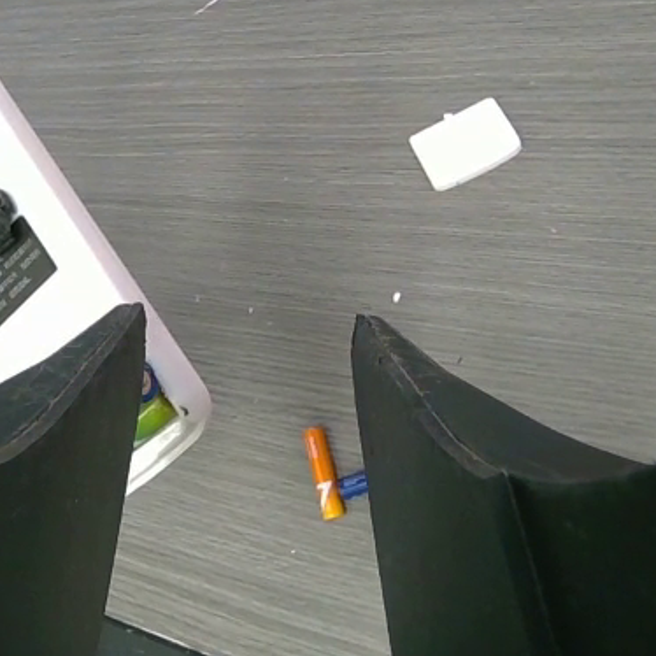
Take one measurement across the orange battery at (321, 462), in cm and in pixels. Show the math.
Actual span ≈ 4.2 cm
Opposite edges: (313, 429), (335, 517)
Span in the image = √((335 − 313)² + (517 − 429)²) = 91 px
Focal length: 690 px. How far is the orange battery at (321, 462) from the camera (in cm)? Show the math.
Depth = focal length × actual span ÷ span in the image = 690 × 4.2 ÷ 91 = 31.8 cm
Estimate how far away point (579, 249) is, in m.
0.323
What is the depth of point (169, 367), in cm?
16.0
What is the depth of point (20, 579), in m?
0.075
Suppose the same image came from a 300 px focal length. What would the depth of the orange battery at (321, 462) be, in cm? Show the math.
Depth = focal length × actual span ÷ span in the image = 300 × 4.2 ÷ 91 = 13.8 cm
